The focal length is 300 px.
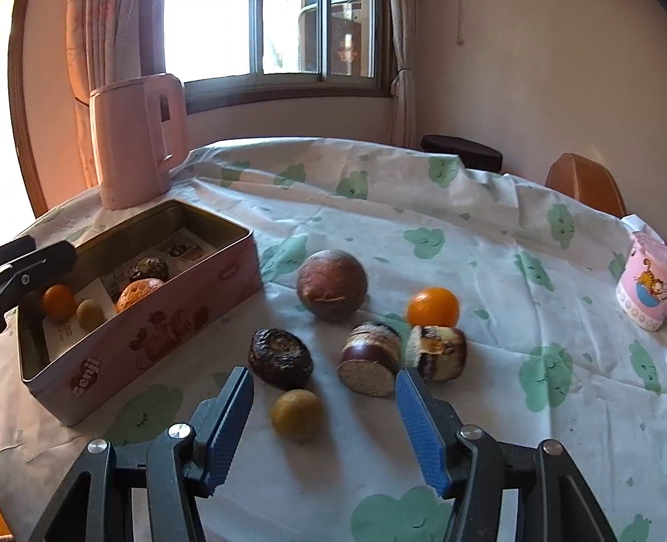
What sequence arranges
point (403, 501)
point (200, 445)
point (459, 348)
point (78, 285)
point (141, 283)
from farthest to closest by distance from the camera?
point (78, 285)
point (141, 283)
point (459, 348)
point (403, 501)
point (200, 445)

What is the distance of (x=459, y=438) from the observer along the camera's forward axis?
68 millimetres

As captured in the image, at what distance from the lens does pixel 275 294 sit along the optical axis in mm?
224

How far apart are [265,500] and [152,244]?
0.278 meters

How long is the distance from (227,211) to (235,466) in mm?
299

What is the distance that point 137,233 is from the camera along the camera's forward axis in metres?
0.259

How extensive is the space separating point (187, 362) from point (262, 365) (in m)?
0.062

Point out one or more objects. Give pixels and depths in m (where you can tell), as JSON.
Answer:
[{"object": "pink cartoon mug", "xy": [650, 286]}, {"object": "round purple fruit", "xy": [331, 284], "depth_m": 0.181}, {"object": "dark wrinkled fruit", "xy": [280, 357], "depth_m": 0.149}, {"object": "small yellow fruit", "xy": [296, 415], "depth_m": 0.125}, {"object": "pink tin box", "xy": [159, 335], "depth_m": 0.164}, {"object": "round table", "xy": [464, 214], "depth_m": 0.334}]

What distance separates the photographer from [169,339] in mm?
171

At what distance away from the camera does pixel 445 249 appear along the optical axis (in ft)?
0.941

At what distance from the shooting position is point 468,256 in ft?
0.912

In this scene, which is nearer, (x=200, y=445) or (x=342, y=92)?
(x=200, y=445)

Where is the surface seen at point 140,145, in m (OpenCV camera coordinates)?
(-0.299, -0.205, 0.365)

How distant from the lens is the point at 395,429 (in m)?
0.138

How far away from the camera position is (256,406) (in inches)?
5.82

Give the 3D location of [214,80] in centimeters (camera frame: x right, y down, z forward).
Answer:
(-52.9, -89.4, 108.1)

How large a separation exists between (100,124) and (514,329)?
590 mm

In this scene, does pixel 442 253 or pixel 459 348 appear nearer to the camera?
pixel 459 348
